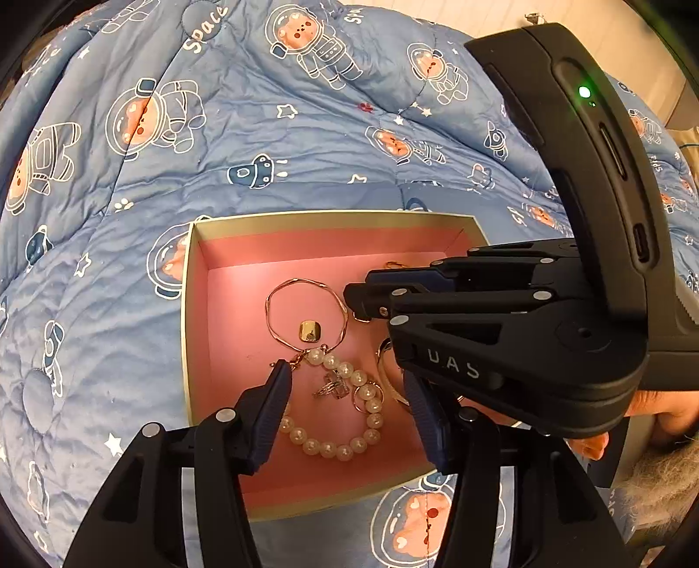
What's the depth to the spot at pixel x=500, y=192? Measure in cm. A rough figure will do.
Roughly 34 centimeters

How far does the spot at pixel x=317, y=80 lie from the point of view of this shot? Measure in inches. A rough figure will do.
Roughly 10 inches

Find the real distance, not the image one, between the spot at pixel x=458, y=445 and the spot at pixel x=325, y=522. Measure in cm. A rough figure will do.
Roughly 10 centimeters

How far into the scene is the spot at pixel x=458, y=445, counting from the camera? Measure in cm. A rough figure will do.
Roughly 6 centimeters

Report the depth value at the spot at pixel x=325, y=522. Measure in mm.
Roughly 108 millimeters

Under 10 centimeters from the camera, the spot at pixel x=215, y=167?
No

